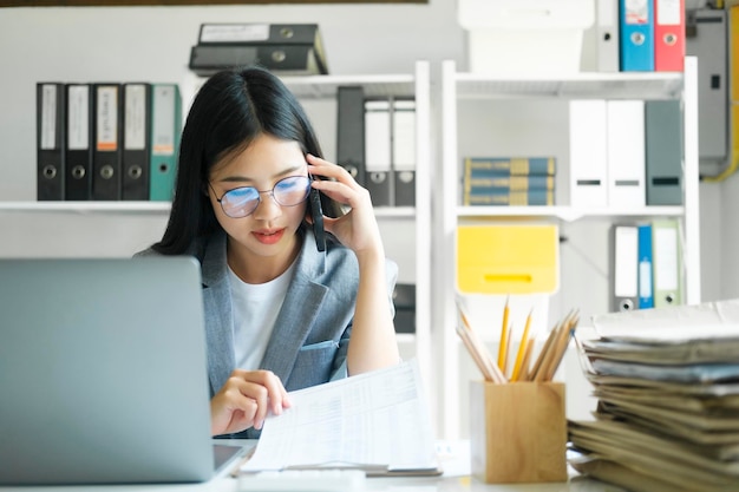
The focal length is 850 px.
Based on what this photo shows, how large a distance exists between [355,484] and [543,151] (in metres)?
2.24

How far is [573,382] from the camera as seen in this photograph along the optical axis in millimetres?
2762

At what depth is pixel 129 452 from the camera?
29.1 inches

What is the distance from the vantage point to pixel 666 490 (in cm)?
69

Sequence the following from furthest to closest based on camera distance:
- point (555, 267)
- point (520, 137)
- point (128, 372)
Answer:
point (520, 137) > point (555, 267) > point (128, 372)

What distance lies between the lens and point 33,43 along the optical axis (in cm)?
294

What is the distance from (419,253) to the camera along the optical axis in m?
2.44

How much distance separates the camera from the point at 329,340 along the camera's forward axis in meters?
1.49

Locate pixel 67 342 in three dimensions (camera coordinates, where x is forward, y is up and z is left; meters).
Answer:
(0.72, -0.08, 0.26)

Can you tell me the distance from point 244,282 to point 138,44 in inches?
65.0

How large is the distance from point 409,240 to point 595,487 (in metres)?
2.03

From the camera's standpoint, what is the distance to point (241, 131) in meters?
1.43

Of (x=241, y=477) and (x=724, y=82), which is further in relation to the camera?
(x=724, y=82)

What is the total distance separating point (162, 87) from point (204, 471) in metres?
1.99

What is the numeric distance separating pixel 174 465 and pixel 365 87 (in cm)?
200

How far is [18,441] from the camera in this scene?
74 cm

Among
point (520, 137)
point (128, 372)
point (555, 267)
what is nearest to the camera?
point (128, 372)

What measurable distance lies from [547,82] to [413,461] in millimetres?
1882

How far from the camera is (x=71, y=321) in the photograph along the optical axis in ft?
2.35

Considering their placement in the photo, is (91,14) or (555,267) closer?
(555,267)

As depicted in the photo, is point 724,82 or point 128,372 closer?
point 128,372

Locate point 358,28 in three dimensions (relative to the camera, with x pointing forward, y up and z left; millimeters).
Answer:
(2871, 734, 38)

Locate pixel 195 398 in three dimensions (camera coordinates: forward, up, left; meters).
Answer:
(0.72, -0.13, 0.15)
